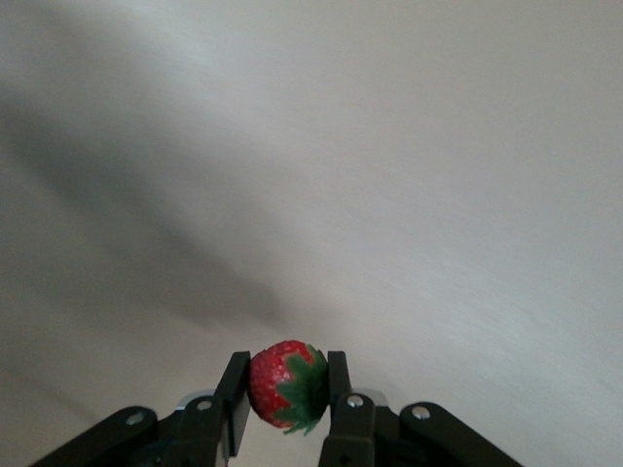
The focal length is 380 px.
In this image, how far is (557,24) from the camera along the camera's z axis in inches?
8.23

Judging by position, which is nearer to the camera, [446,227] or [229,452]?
[229,452]

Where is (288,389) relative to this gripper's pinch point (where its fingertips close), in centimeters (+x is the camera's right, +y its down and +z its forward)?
(0.2, -0.7, -3.5)

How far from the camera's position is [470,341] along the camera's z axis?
21.1cm

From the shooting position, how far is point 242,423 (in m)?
0.14

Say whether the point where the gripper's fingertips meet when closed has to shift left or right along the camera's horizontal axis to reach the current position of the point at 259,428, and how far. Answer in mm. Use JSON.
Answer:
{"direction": "left", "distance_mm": 20}

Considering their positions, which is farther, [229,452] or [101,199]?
[101,199]

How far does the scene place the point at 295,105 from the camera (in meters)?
0.21

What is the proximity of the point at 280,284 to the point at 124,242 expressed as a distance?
92mm

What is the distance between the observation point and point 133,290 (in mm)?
212

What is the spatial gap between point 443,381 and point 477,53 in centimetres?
18.6

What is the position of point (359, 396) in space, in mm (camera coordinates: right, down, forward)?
(14, 51, 118)

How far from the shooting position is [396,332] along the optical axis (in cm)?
21.2

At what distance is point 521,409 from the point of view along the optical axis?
0.21 m

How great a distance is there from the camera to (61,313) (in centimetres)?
21.2

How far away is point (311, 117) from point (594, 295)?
189 mm

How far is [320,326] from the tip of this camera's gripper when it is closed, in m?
0.05

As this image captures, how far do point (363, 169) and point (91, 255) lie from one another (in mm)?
161

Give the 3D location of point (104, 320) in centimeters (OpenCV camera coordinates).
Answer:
(-11.9, 4.9, 21.2)

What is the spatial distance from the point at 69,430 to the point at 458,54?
30.5 centimetres

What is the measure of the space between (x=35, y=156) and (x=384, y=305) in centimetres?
21.5

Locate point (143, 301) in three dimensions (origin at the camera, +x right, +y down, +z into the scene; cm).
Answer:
(-9.6, 3.7, 21.2)

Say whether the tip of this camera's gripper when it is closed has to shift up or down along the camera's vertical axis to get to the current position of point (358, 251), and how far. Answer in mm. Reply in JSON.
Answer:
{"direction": "up", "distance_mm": 51}

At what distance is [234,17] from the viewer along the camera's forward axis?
0.21 m
